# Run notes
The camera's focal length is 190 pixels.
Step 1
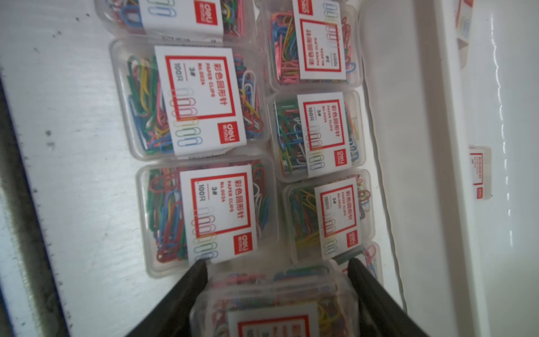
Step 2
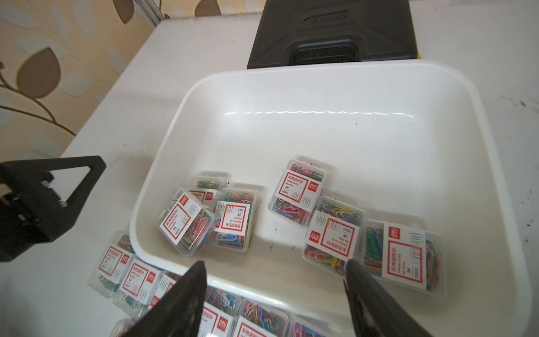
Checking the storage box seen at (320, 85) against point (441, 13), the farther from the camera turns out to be point (441, 13).
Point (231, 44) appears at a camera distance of eighteen inches.
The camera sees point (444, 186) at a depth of eight inches.
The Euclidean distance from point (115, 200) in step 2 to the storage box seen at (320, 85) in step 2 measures fifteen inches.
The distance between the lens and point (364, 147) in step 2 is ten inches.
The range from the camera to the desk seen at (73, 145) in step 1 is four inches.
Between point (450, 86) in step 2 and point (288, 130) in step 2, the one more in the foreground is point (450, 86) in step 2.
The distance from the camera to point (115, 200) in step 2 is thirteen inches.
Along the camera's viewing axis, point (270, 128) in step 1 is five inches out.
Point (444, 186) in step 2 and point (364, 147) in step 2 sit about four inches from each other.
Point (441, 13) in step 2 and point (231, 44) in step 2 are sixteen inches apart.
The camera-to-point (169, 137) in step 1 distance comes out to four inches.
